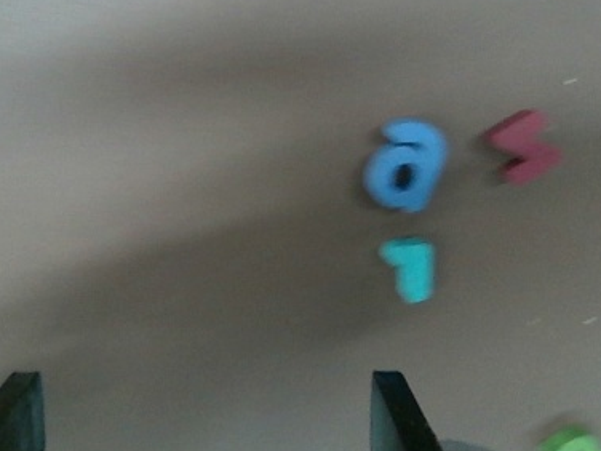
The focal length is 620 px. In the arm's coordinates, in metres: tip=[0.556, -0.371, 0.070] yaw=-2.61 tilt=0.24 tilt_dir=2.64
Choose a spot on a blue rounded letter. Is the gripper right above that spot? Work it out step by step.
Blue rounded letter: at (408, 165)
Where the gripper would land: (193, 260)
Error right in the picture ≈ 0.083 m
Error up in the picture ≈ 0.034 m
Picture right, in the arm's axes = (cos(yaw), sin(yaw)) = (cos(-2.61), sin(-2.61)) = (-0.862, -0.507)
Picture up, in the arm's axes = (-sin(yaw), cos(yaw)) = (0.507, -0.862)
Move = error right * picture right + error up * picture up = 0.083 * (-0.862, -0.507) + 0.034 * (0.507, -0.862) = (-0.054, -0.071) m
Goal = tip + move = (0.556, -0.371) + (-0.054, -0.071) = (0.502, -0.442) m
Distance to move = sqrt((-0.054)^2 + (-0.071)^2) = 0.089 m
Lined up (within 0.02 m)? 0.089 >= 0.02, so no
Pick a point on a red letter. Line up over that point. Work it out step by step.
Red letter: at (525, 144)
Where the gripper would land: (193, 260)
Error right in the picture ≈ 0.128 m
Error up in the picture ≈ 0.041 m
Picture right, in the arm's axes = (cos(yaw), sin(yaw)) = (cos(-2.61), sin(-2.61)) = (-0.862, -0.507)
Picture up, in the arm's axes = (-sin(yaw), cos(yaw)) = (0.507, -0.862)
Move = error right * picture right + error up * picture up = 0.128 * (-0.862, -0.507) + 0.041 * (0.507, -0.862) = (-0.090, -0.100) m
Goal = tip + move = (0.556, -0.371) + (-0.090, -0.100) = (0.466, -0.471) m
Distance to move = sqrt((-0.090)^2 + (-0.100)^2) = 0.135 m
Lined up to begin with (within 0.02 m)? 0.135 >= 0.02, so no
